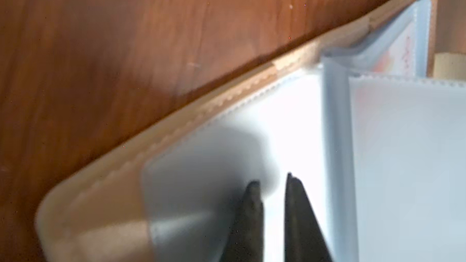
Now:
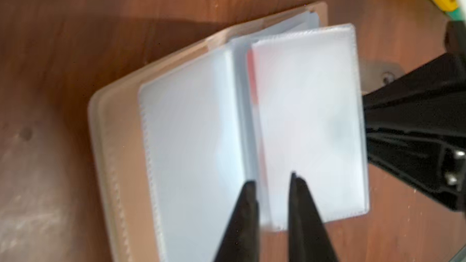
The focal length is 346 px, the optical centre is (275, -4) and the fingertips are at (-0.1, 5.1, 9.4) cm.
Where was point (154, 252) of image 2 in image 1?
out of view
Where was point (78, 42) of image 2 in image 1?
[49, 106]
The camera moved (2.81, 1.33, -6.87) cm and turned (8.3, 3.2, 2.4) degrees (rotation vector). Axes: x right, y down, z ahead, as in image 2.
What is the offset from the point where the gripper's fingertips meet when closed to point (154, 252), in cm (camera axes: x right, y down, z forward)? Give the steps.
Match in image 1: out of view, so can't triangulate
Estimated depth ≈ 13.9 cm
Right of the camera ≈ -4.9 cm
Down from the camera ≈ 9.6 cm
From the fingertips = (right, down, depth) - fingertips = (-4.9, 9.6, 13.9) - (-0.1, 5.1, 9.4) = (-4.8, 4.5, 4.5) cm
Between the fingers? no
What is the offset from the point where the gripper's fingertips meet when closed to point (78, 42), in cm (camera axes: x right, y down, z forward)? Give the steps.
Match in image 1: (49, 106)
Lens distortion: small
Corrected for the turn = (49, 106) rotated by (-8.3, -3.2, -2.4) degrees = (11, 181)
Shift in y = 181 - 42 = 139 px
Pixels from centre = 181 - (-4) = 185 px
Depth = (focal length · move down - pixels from centre · move ahead) / shift = (346 · 1.33 - 185 · (-6.87)) / 139 = (460.18 - (-1270.95)) / 139 = 1731.13 / 139 = 12.5 cm
Right of the camera ≈ -7.1 cm
Down from the camera ≈ 1.5 cm
From the fingertips = (right, down, depth) - fingertips = (-7.1, 1.5, 12.5) - (-0.1, 5.1, 9.4) = (-7.0, -3.6, 3.1) cm
Between the fingers? no
